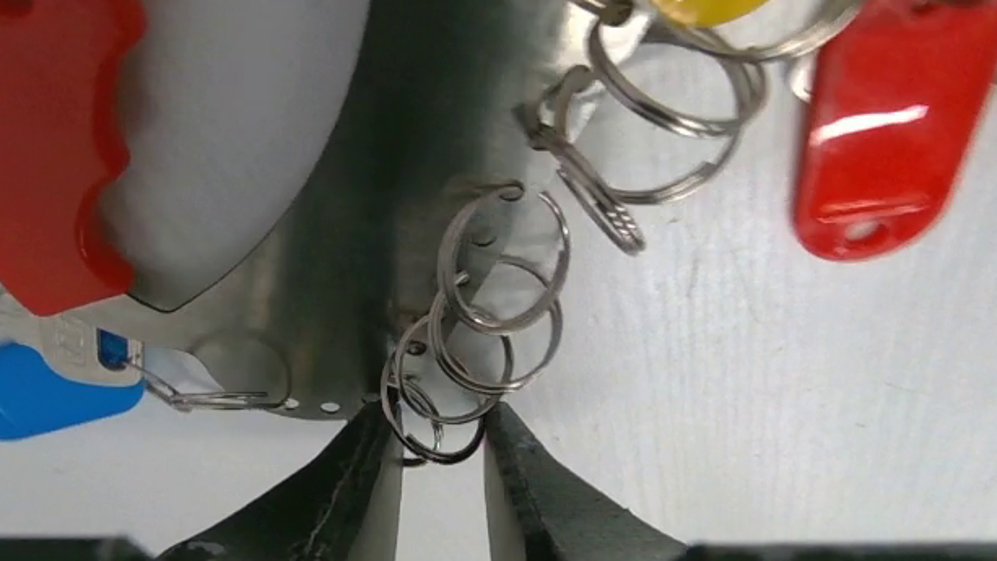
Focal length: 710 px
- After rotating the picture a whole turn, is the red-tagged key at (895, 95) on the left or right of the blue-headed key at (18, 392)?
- right
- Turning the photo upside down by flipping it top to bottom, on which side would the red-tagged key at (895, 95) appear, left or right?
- right
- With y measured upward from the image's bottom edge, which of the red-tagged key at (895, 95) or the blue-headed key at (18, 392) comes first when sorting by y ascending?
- the blue-headed key
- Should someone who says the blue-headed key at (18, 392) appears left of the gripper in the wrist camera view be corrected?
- no
